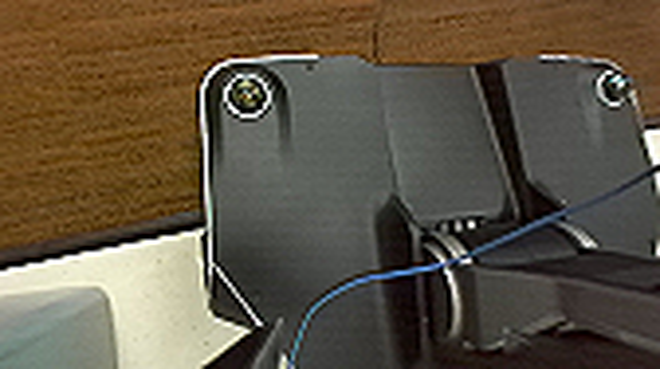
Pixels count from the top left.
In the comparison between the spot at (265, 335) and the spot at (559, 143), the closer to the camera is the spot at (265, 335).
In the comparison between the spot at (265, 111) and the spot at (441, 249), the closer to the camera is the spot at (441, 249).
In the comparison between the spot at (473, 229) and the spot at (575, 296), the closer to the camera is the spot at (575, 296).
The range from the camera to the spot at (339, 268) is 416mm.
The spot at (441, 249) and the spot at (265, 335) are 297mm apart.
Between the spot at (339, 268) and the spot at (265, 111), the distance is 210mm.
